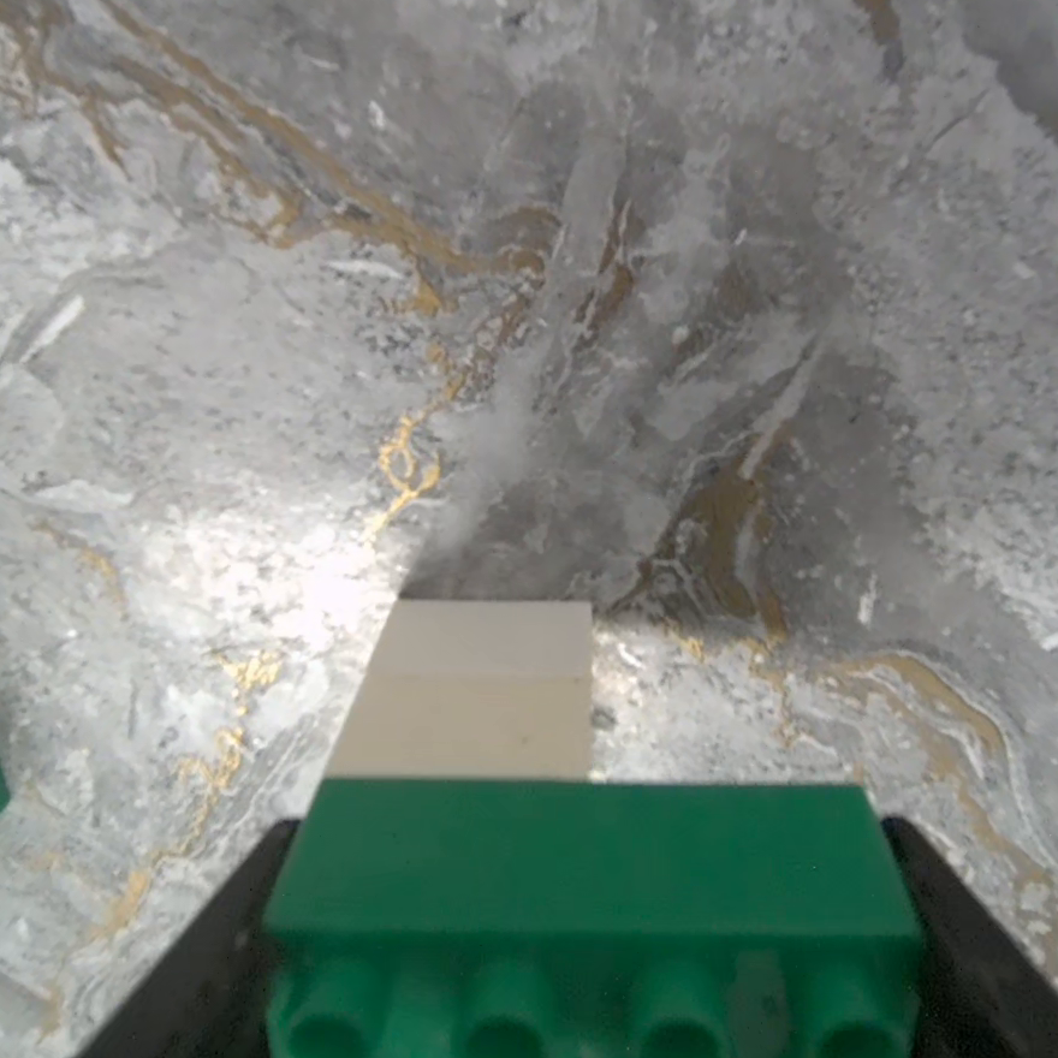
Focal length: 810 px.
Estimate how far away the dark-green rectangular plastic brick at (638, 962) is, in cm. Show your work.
Actual size: about 5.4 cm
Edge pixels: (285, 962), (917, 962)
Size in pixels = 917 - 285 = 632 px
Distance = focal length * actual size / size in pixels = 810 * 5.4 / 632 = 6.9 cm
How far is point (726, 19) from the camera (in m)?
0.105
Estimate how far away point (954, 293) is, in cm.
11.5
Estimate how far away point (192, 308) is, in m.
0.116
